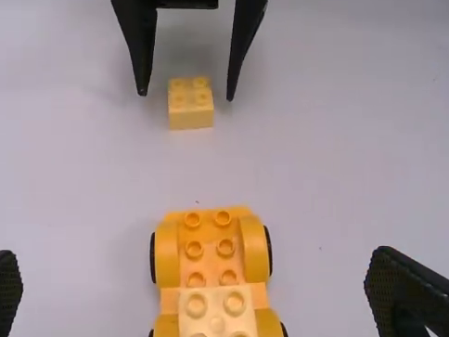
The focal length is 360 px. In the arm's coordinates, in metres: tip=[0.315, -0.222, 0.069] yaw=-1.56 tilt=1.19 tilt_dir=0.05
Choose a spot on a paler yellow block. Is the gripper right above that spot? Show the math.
Paler yellow block: pixel (217, 322)
Spot straight below the gripper: (211, 335)
Gap right in the image ≈ 0.003 m
Gap up in the image ≈ 0.005 m
Image right, in the arm's axes = (cos(yaw), sin(yaw)) = (cos(-1.56), sin(-1.56)) = (0.011, -1.000)
Image up, in the arm's axes = (-sin(yaw), cos(yaw)) = (1.000, 0.011)
Move = gap right × image right + gap up × image up = 0.003 × (0.011, -1.000) + 0.005 × (1.000, 0.011) = (0.005, -0.003) m
Goal = tip + move = (0.315, -0.222) + (0.005, -0.003) = (0.320, -0.225) m
Length of the move = √(0.005² + (-0.003)²) = 0.006 m
Lined up (within 0.02 m)? 0.006 < 0.02, so yes
